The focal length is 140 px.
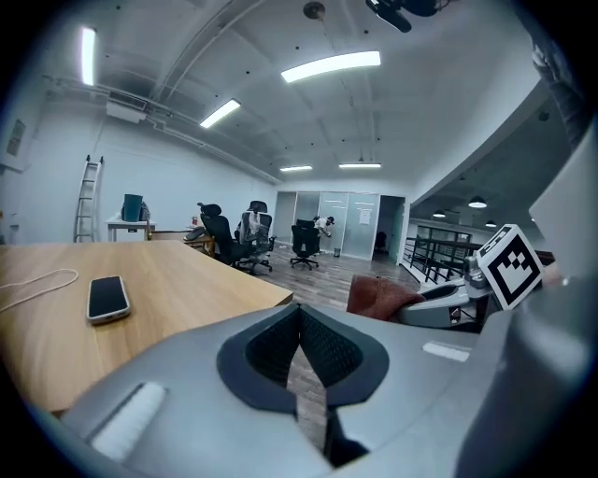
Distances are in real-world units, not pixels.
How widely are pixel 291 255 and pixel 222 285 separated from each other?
3656 millimetres

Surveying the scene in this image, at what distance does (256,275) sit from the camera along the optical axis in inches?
85.73

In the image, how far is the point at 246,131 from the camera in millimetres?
3647

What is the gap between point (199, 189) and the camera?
337.2 cm

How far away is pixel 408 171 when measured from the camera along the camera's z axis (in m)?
3.778

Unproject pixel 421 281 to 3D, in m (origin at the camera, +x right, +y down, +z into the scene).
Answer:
(2.598, 0.936, 2.304)

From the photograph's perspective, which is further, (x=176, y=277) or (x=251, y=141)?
(x=251, y=141)

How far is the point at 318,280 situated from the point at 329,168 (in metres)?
4.461

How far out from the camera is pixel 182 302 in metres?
0.210

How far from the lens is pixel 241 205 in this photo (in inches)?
187.07

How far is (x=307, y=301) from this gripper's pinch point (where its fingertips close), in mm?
1685

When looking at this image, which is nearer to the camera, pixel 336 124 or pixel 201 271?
pixel 201 271

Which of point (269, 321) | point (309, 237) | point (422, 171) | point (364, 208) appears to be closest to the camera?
point (269, 321)

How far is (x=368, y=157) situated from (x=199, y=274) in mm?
5602

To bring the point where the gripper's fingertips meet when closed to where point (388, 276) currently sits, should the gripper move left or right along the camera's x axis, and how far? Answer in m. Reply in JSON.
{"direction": "right", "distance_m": 2.044}

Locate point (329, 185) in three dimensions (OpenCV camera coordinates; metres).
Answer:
(1.218, -1.967, 5.112)

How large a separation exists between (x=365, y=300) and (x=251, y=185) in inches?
220.85

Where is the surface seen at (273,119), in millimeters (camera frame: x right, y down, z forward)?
(-649, -3166, 3136)

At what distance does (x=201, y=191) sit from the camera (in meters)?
3.431

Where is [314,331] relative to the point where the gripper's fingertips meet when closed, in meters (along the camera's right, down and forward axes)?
(0.003, 0.010, -0.027)

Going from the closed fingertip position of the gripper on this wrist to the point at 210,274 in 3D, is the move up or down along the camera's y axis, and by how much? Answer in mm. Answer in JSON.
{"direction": "down", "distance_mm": 57}

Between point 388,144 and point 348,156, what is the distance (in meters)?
1.475

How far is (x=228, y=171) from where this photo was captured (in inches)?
162.39

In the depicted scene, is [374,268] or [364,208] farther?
[364,208]

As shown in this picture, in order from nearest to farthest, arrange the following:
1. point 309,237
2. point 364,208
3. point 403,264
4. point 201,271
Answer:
1. point 201,271
2. point 309,237
3. point 403,264
4. point 364,208

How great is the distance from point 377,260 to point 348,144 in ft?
13.037

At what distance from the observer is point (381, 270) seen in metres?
3.317
